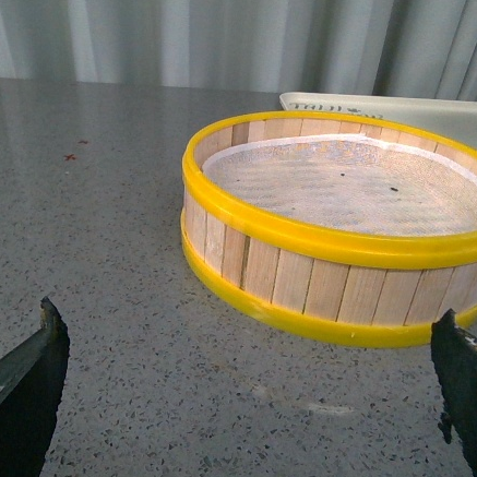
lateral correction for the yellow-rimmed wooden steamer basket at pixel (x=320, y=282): 1.9 inches to the right
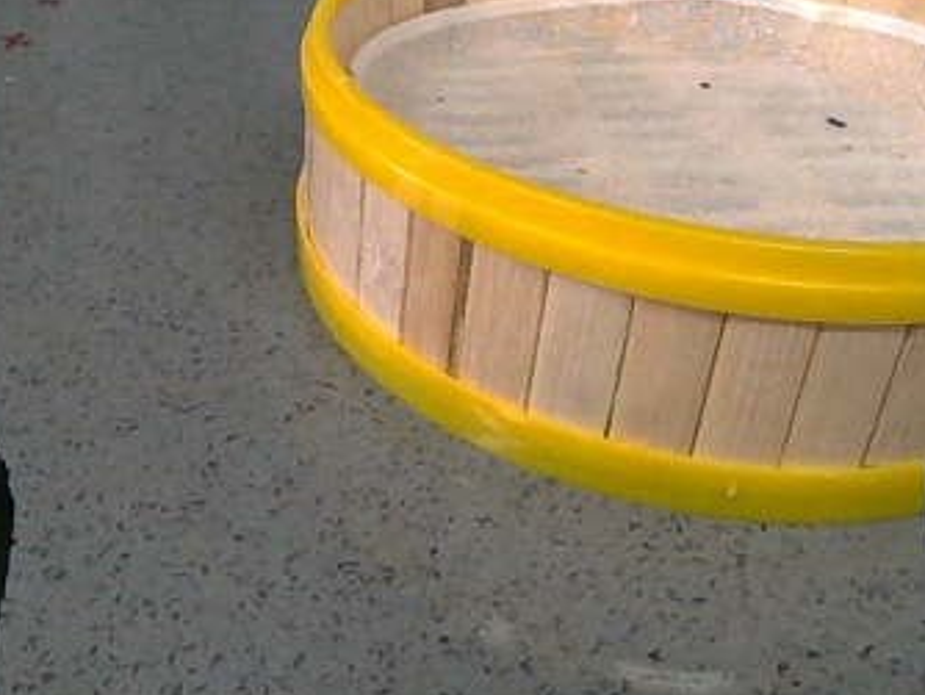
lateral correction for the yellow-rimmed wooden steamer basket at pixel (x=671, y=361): 2.1 inches to the right
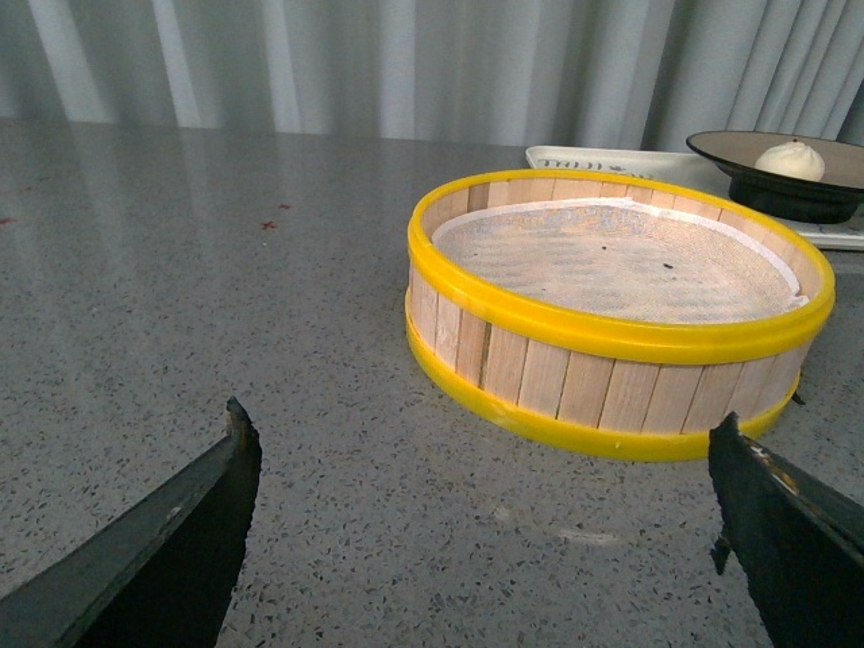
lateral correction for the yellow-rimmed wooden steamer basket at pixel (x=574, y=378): 1.9 inches to the right
